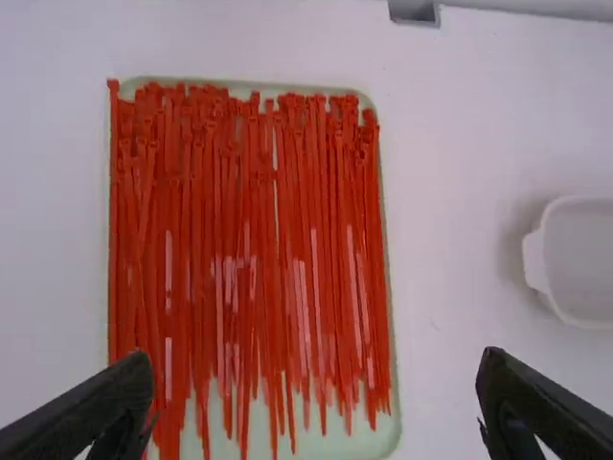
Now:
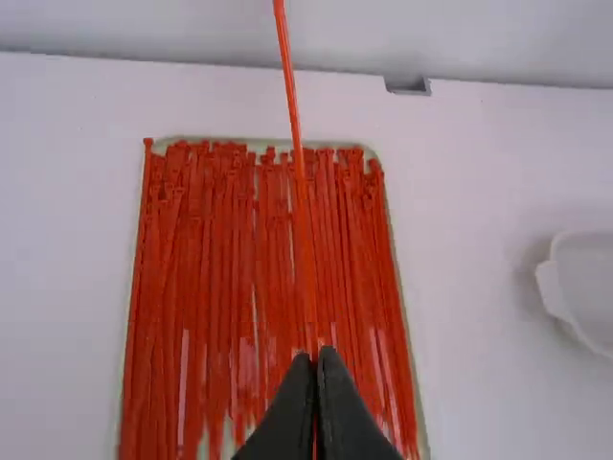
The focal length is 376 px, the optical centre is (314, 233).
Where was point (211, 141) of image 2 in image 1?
[187, 84]
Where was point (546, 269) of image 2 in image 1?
[532, 239]
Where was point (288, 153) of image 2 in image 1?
[275, 100]
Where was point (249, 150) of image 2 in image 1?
[231, 96]
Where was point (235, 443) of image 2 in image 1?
[222, 401]
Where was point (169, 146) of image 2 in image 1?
[138, 90]
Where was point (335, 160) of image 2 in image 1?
[327, 109]
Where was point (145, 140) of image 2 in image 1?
[109, 82]
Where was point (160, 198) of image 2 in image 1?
[132, 155]
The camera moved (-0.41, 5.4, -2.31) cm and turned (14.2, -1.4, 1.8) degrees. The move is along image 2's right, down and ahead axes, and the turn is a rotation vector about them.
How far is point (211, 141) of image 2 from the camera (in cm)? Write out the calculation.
In image 1: (187, 84)
Lens distortion: small
Corrected for the turn = (187, 84) rotated by (-14.2, 1.4, -1.8) degrees = (202, 188)
Disparity in y = 188 - 141 = 47 px
Pixels from centre = 188 - 233 = -45 px
Depth = (focal length * move down - pixels from centre * move ahead) / disparity = (376 * 5.4 - (-45) * (-2.31)) / 47 = (2030.4 - 103.95) / 47 = 1926.45 / 47 = 41.0 cm
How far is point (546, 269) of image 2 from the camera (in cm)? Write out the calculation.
In image 1: (532, 239)
Lens distortion: small
Corrected for the turn = (532, 239) rotated by (-14.2, 1.4, -1.8) degrees = (554, 328)
Disparity in y = 328 - 269 = 59 px
Pixels from centre = 328 - 233 = 95 px
Depth = (focal length * move down - pixels from centre * move ahead) / disparity = (376 * 5.4 - 95 * (-2.31)) / 59 = (2030.4 - (-219.45)) / 59 = 2249.85 / 59 = 38.1 cm
